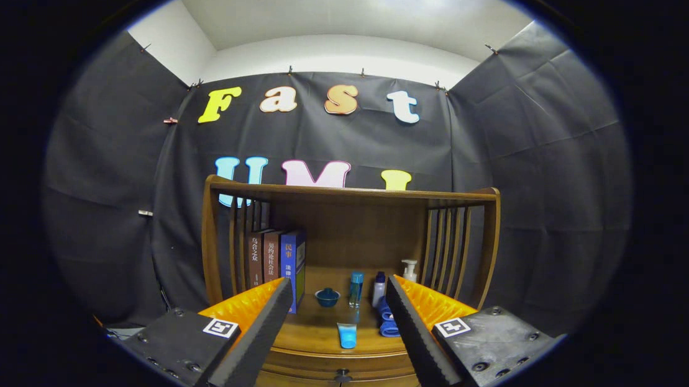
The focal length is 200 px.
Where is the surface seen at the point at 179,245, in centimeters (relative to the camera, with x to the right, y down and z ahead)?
(-96.1, 34.0, 85.4)

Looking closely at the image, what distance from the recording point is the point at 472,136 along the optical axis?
99.2cm

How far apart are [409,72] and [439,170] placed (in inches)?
36.11

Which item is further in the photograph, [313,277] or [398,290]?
[313,277]

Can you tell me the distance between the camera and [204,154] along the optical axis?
0.963 m

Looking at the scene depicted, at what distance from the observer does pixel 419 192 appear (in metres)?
0.316

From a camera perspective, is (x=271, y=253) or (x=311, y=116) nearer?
(x=271, y=253)

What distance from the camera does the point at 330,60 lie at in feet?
3.992

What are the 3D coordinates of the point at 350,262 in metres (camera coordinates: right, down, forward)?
(0.021, 0.255, 0.625)

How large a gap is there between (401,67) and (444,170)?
0.993 meters

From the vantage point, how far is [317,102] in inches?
42.96

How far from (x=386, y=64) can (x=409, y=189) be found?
113.9 centimetres

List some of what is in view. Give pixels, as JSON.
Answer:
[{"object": "wooden cabinet", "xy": [347, 350]}, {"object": "dark knob", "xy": [342, 376]}]

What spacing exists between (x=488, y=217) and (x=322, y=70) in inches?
56.29

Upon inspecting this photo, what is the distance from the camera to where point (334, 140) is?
41.51 inches

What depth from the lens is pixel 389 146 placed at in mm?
1071

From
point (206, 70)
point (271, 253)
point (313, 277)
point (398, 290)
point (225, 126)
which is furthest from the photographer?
point (206, 70)

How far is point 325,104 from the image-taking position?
3.585 ft
